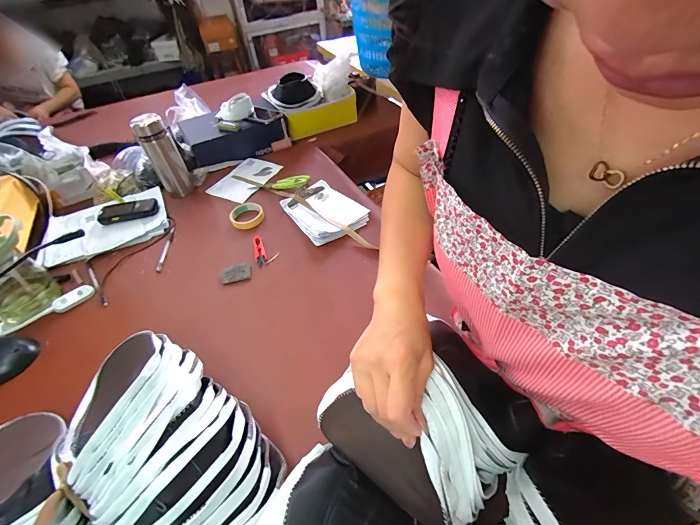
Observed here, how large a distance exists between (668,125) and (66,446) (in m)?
0.701

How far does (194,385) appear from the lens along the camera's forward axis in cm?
46.4

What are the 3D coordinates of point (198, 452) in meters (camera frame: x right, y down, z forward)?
(-0.177, 0.222, 0.386)

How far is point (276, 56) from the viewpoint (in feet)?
7.162

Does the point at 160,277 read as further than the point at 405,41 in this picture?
Yes

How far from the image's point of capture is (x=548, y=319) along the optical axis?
22.8cm

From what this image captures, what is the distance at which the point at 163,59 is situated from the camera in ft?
6.856

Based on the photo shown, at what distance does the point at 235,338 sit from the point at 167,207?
483 mm

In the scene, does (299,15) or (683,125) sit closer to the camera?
(683,125)

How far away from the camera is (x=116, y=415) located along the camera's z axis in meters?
0.411

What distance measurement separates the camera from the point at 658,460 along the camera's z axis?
228 mm

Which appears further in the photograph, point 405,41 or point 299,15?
point 299,15

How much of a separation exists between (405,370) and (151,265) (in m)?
0.728

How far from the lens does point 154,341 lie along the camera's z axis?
0.497 metres

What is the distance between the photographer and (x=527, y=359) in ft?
1.032

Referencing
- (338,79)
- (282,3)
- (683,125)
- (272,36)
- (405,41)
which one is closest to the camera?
(683,125)

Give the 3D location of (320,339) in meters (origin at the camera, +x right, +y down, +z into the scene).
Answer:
(-0.060, 0.158, 0.679)

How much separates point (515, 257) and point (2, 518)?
2.161ft

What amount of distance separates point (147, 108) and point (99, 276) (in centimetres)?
119.3

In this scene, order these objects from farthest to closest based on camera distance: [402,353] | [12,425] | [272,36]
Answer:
[272,36]
[12,425]
[402,353]

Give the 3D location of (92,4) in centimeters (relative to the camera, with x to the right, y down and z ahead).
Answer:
(-133.2, -133.4, 171.4)

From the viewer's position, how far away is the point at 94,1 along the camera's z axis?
5.618ft

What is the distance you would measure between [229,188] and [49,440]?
704 mm
